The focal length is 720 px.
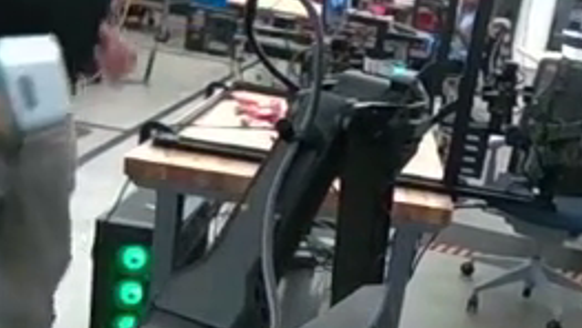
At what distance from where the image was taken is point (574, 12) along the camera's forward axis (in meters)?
4.986

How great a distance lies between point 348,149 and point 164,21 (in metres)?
5.762

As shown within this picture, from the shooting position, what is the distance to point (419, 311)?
2998 millimetres

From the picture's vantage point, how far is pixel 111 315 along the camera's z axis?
2.442 m

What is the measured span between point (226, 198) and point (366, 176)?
122.5 centimetres

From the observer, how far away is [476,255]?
11.557 feet

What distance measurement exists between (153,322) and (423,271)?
3047mm

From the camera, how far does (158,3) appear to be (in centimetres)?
608.6

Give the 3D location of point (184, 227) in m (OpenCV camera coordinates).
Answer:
(-0.273, 0.172, 2.043)

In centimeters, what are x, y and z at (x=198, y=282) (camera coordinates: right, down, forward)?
(-5.5, 7.3, 46.4)

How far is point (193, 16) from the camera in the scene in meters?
6.069

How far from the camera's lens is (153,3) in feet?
19.988

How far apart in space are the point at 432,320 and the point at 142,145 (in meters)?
1.550

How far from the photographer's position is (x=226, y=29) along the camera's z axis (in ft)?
19.856

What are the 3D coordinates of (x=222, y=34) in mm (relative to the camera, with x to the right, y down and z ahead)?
(-510, -1028, 6059)

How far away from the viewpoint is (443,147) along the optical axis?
2.158 metres
